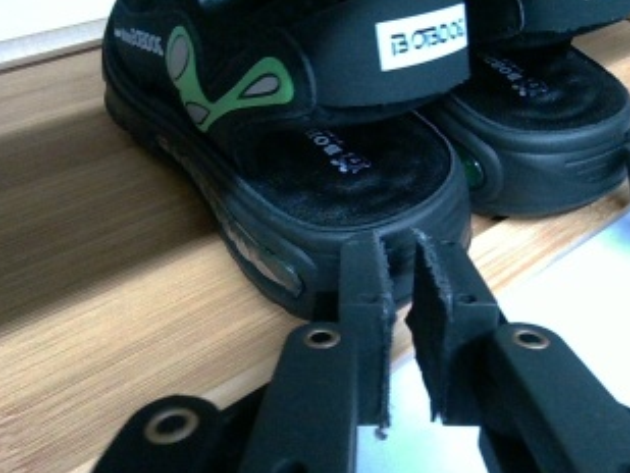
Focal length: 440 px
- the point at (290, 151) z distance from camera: 0.131m
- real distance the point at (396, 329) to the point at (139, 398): 0.070m
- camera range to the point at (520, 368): 0.059m
